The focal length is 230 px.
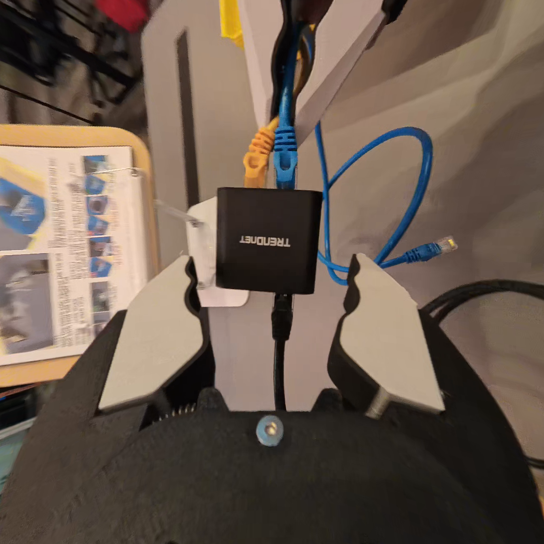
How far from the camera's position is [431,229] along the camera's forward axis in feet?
0.877

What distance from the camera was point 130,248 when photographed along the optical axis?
31.5cm

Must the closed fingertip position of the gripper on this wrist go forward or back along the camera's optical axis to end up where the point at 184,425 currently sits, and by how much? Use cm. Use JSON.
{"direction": "back", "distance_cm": 9.3}

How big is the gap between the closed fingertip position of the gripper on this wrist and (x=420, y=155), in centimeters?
25.2

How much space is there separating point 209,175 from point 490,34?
437mm

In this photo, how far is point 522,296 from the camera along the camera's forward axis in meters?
0.226

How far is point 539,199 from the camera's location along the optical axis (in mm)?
217

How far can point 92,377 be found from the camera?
0.207 ft

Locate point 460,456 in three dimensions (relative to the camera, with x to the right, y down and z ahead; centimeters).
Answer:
(4.0, 3.9, 4.8)

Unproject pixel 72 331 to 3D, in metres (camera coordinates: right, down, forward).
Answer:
(-0.266, 0.079, 0.304)

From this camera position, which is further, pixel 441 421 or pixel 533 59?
pixel 533 59

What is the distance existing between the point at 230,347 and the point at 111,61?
3232 mm

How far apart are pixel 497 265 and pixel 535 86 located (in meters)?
0.169

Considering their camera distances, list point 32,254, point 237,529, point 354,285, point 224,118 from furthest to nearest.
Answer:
point 224,118 > point 32,254 > point 354,285 > point 237,529

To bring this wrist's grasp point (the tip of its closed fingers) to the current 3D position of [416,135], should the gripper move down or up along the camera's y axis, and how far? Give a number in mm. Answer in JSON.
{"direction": "up", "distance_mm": 114}

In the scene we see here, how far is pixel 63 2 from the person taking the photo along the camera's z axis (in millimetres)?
2739

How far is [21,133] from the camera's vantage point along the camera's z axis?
305 millimetres

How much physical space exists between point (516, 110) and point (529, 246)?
0.134 meters

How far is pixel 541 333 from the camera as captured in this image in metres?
0.220

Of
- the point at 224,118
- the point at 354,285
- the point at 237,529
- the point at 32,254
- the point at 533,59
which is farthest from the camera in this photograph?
the point at 224,118

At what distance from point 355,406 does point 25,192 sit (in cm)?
44.4

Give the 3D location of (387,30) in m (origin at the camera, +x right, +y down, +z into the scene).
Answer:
(0.144, -0.301, 0.284)

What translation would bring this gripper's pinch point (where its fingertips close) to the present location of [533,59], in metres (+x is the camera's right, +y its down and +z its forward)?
(0.246, -0.190, 0.072)

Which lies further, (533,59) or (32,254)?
(32,254)

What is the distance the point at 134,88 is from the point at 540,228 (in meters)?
2.834

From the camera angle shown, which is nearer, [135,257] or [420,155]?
[420,155]

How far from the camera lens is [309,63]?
0.106 m
